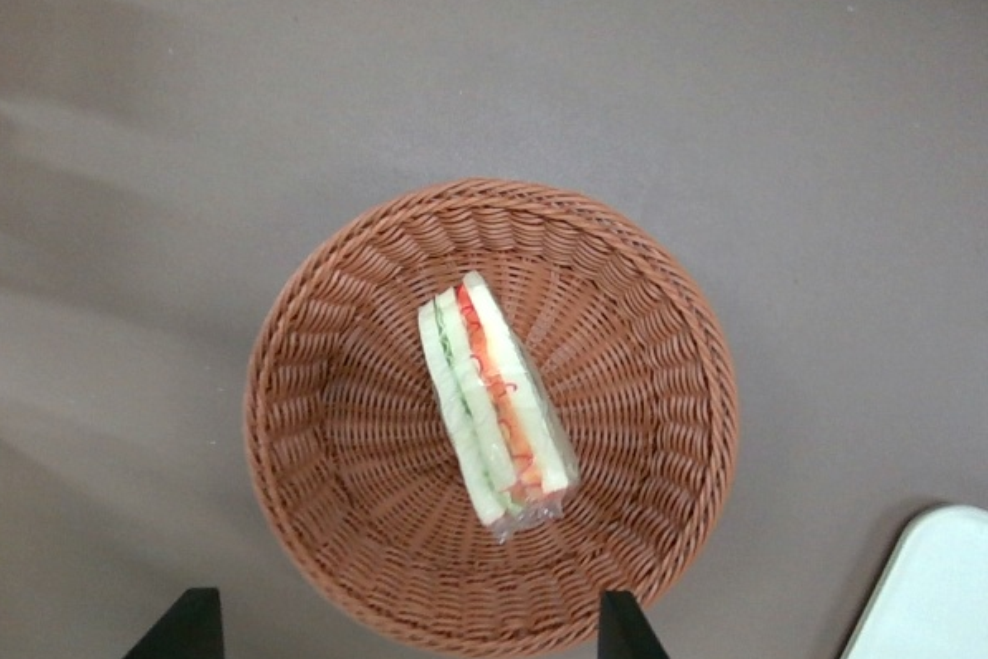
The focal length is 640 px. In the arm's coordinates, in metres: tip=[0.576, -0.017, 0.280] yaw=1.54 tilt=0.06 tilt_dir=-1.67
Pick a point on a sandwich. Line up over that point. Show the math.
Sandwich: at (497, 403)
Going straight down, the gripper lands at: (457, 442)
Gap right in the image ~ 0.020 m
Gap up in the image ~ 0.020 m
Image right, in the arm's axes = (cos(yaw), sin(yaw)) = (cos(1.54), sin(1.54)) = (0.031, 1.000)
Image up, in the arm's axes = (-sin(yaw), cos(yaw)) = (-1.000, 0.031)
Move = gap right * image right + gap up * image up = 0.020 * (0.031, 1.000) + 0.020 * (-1.000, 0.031) = (-0.019, 0.021) m
Target = tip + move = (0.576, -0.017) + (-0.019, 0.021) = (0.557, 0.004) m
Length of the move = sqrt((-0.019)**2 + 0.021**2) = 0.028 m
Already lined up (within 0.02 m)? 0.028 >= 0.02, so no
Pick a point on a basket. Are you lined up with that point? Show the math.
Basket: at (311, 485)
Going straight down, the gripper lands at: (457, 442)
Gap right in the image ~ -0.102 m
Gap up in the image ~ -0.048 m
Image right, in the arm's axes = (cos(yaw), sin(yaw)) = (cos(1.54), sin(1.54)) = (0.031, 1.000)
Image up, in the arm's axes = (-sin(yaw), cos(yaw)) = (-1.000, 0.031)
Move = gap right * image right + gap up * image up = -0.102 * (0.031, 1.000) + (-0.048) * (-1.000, 0.031) = (0.045, -0.103) m
Target = tip + move = (0.576, -0.017) + (0.045, -0.103) = (0.621, -0.120) m
Length of the move = sqrt(0.045**2 + (-0.103)**2) = 0.112 m
Lined up (within 0.02 m)? 0.112 >= 0.02, so no
